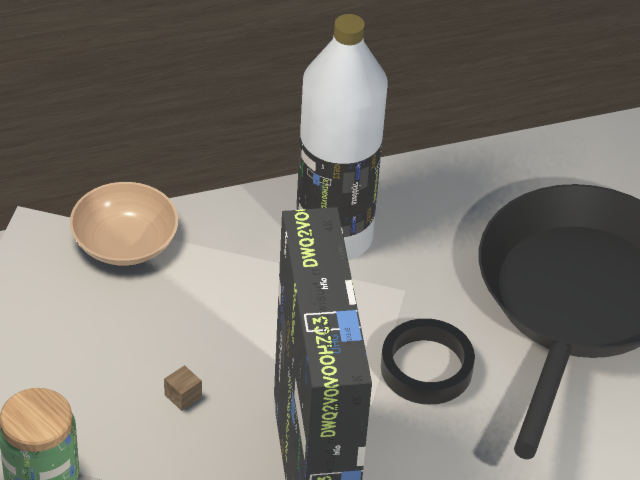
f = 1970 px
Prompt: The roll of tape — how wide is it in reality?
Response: ~0.10 m.

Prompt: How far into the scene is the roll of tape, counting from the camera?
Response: ~2.04 m.

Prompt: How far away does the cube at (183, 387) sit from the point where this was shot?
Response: ~2.02 m.

